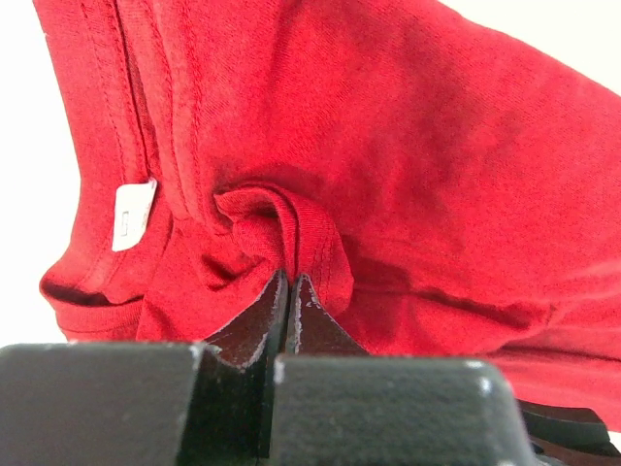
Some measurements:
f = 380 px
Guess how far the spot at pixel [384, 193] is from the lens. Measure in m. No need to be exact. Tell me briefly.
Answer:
In camera coordinates, the spot at pixel [384, 193] has a depth of 0.16m.
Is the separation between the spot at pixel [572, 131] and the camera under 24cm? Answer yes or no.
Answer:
yes
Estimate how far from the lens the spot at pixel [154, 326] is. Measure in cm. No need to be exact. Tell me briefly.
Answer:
The z-distance from the camera to the spot at pixel [154, 326] is 20cm.
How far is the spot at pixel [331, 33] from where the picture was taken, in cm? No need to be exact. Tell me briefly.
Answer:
Relative to the camera, the spot at pixel [331, 33] sits at a depth of 11cm.
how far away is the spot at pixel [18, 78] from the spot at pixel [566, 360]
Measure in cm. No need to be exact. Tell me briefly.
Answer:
Straight-line distance, the spot at pixel [566, 360] to the spot at pixel [18, 78]: 34cm.
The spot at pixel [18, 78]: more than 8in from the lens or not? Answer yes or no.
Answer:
no
